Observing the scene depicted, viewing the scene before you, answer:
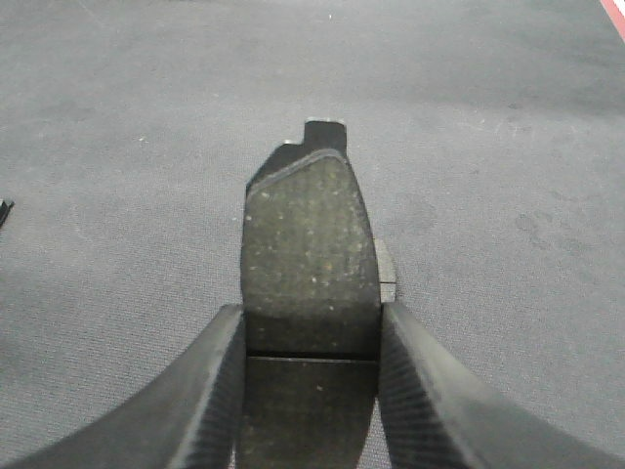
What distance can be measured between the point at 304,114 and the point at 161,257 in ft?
0.861

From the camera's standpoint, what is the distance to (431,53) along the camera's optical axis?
28.09 inches

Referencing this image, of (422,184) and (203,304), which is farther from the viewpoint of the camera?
(422,184)

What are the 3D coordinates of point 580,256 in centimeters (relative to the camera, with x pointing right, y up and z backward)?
(23.3, -3.3, -42.2)

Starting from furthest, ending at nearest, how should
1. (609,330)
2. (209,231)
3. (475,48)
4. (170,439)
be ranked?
(475,48), (209,231), (609,330), (170,439)

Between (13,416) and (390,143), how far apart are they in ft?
1.400

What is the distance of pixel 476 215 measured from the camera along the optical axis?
1.512ft

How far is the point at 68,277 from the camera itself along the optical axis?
41.3 cm

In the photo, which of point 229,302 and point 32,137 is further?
point 32,137

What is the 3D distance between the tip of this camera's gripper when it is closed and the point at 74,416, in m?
0.282

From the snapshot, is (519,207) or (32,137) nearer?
(519,207)

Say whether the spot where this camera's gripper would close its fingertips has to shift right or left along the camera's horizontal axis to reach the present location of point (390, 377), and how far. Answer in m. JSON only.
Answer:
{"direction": "right", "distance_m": 0.017}

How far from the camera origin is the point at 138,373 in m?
0.348

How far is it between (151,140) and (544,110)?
47.2 centimetres

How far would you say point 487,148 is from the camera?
21.22 inches

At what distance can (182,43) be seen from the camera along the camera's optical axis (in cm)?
74.4

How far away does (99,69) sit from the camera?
2.240 feet

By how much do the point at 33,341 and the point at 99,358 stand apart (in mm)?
57

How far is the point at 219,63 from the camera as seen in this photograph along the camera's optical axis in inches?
27.34

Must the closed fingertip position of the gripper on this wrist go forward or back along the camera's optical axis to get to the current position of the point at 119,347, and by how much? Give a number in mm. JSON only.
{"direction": "forward", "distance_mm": 244}

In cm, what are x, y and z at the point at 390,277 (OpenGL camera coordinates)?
(6.3, -4.8, -39.0)

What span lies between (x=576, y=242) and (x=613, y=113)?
0.249 meters

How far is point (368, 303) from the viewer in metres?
0.116

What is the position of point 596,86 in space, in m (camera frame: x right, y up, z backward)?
(0.372, 0.174, -0.637)

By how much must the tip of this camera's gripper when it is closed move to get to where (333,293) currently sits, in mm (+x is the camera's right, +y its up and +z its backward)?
(5, 12, 4)

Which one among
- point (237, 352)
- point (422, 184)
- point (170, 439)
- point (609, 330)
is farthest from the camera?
point (422, 184)

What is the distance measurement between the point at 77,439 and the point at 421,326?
6.9cm
